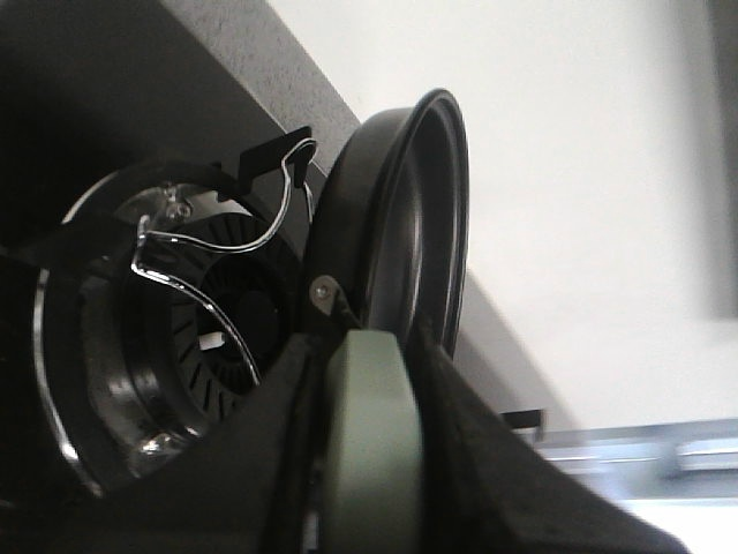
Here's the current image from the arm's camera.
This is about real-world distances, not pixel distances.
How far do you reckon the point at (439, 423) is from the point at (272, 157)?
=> 24.9 centimeters
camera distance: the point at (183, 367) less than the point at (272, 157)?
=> yes
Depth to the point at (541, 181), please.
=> 53.6 centimeters
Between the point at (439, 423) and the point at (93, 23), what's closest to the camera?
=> the point at (439, 423)
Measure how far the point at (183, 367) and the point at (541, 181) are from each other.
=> 40.1 centimeters
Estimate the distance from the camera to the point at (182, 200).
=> 29.4 centimeters
